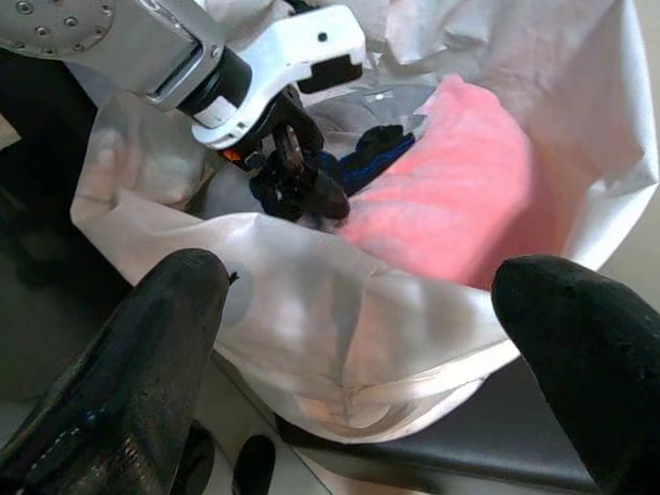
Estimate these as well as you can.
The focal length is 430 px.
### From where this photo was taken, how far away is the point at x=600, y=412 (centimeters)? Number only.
6.8

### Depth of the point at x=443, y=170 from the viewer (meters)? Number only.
0.379

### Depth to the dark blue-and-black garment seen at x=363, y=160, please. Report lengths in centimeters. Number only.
39.5

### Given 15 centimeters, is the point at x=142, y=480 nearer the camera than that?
Yes.

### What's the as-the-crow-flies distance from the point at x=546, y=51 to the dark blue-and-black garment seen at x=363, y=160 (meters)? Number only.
0.177

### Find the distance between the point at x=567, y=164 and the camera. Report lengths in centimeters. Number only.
34.4

